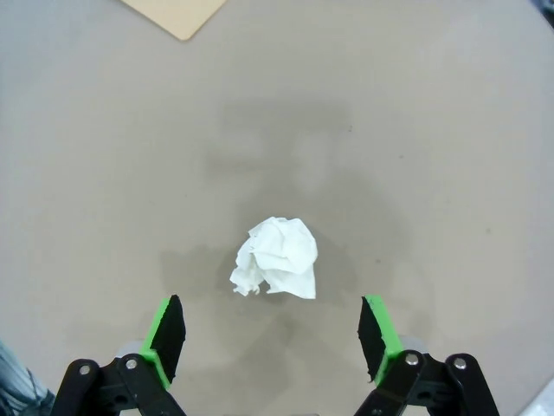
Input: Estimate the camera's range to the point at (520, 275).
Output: Depth: 19.7 cm.
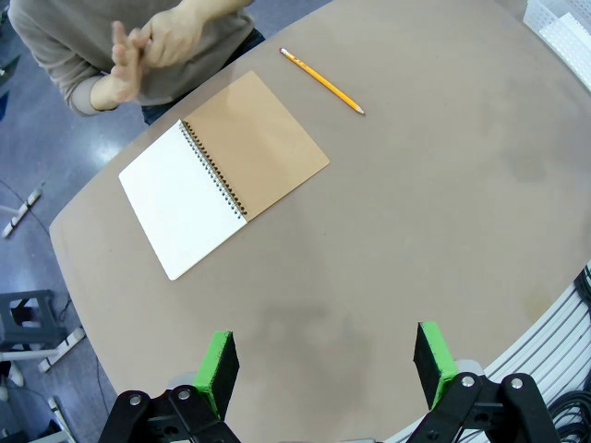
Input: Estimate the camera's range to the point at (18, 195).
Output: Depth: 171.4 cm.
